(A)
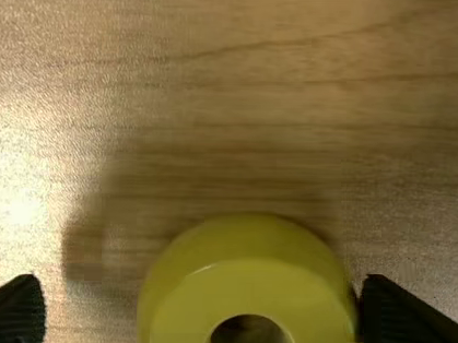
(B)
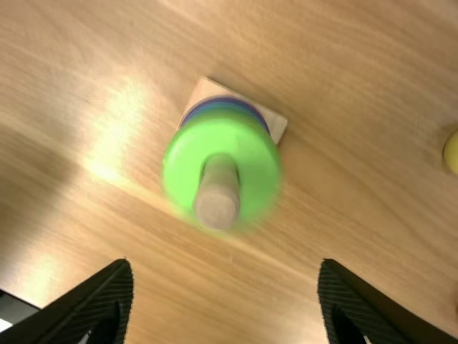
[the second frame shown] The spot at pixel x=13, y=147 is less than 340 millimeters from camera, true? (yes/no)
Yes.

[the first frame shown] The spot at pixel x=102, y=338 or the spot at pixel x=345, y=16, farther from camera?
The spot at pixel x=102, y=338.

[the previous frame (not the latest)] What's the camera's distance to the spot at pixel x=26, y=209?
99 millimeters.

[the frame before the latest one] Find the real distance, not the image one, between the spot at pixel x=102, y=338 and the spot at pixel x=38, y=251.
28 millimeters.

